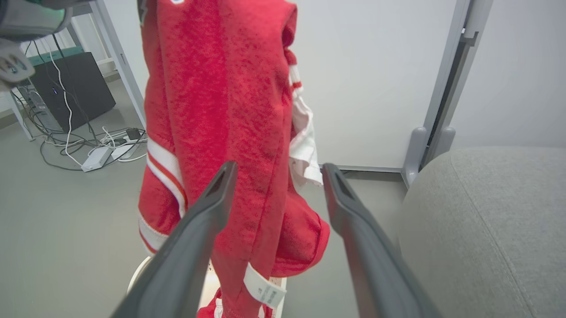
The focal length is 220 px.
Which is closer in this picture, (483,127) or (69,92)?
(483,127)

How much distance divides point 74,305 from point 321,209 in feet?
2.42

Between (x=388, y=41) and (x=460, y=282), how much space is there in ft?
1.75

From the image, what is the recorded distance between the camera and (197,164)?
140 mm

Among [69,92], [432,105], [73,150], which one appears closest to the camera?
[432,105]

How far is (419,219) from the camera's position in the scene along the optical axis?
0.39m

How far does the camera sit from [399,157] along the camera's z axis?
724 millimetres

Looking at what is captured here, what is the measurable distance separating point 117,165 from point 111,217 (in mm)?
393

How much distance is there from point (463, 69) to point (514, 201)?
0.43 metres

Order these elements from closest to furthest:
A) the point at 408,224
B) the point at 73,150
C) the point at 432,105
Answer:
1. the point at 408,224
2. the point at 432,105
3. the point at 73,150

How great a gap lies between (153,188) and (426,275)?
0.40 m

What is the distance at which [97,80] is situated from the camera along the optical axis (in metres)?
1.71

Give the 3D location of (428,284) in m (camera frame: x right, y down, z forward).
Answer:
(0.224, 0.195, 0.318)

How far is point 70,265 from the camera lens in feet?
2.07

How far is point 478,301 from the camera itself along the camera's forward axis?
22.1 cm

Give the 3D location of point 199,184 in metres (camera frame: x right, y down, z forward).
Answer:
(-0.054, 0.018, 0.143)

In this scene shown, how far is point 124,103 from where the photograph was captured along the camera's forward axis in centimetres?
192.4

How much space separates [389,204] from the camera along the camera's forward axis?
0.72 m

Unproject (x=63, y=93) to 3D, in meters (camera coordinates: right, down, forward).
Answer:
(-1.466, -0.427, 1.390)

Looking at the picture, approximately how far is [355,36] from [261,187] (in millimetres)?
564

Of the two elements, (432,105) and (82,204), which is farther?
(82,204)

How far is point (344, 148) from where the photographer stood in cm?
74.5

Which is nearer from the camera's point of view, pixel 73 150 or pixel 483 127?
pixel 483 127
